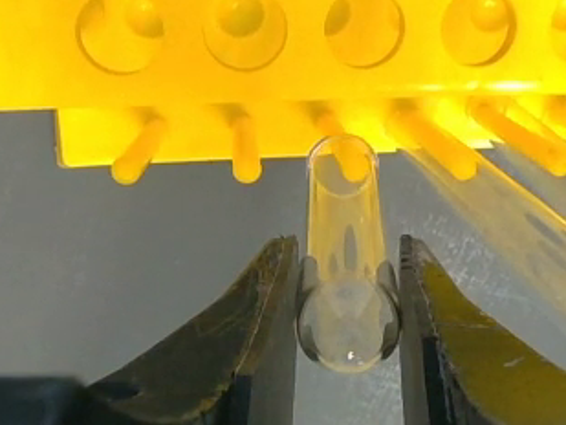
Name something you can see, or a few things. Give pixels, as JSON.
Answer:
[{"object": "tube", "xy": [347, 207]}]

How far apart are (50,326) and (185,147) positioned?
0.323 feet

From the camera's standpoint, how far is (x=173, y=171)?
0.29 metres

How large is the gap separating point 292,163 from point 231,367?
0.694 feet

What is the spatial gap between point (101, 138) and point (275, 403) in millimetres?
189

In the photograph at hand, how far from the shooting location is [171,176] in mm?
291

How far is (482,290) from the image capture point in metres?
0.32

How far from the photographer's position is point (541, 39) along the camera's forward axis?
19.3cm

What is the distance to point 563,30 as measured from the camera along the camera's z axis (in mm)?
198

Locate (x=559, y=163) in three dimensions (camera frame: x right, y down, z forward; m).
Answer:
(0.087, -0.015, 0.217)

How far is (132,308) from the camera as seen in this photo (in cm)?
30.8

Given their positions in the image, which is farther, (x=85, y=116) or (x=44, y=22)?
(x=85, y=116)

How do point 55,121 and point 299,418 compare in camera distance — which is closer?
point 55,121

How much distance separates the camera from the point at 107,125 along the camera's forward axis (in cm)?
27.0

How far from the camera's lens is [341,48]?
0.19 metres

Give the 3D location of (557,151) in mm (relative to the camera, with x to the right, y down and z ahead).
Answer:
(87, -19, 220)

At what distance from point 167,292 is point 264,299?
203 millimetres

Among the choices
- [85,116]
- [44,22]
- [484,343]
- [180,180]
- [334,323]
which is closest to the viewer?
[484,343]
